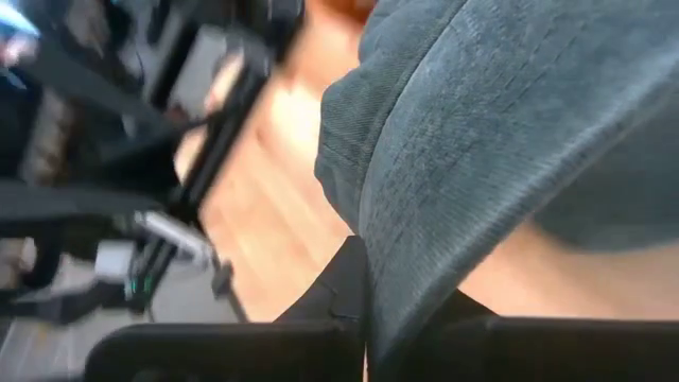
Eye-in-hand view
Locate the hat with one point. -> [509, 118]
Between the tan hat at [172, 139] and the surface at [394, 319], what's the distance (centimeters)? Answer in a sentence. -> I can't find the tan hat in this picture.
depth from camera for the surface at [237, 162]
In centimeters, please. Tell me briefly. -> Depth: 60.0 centimeters.
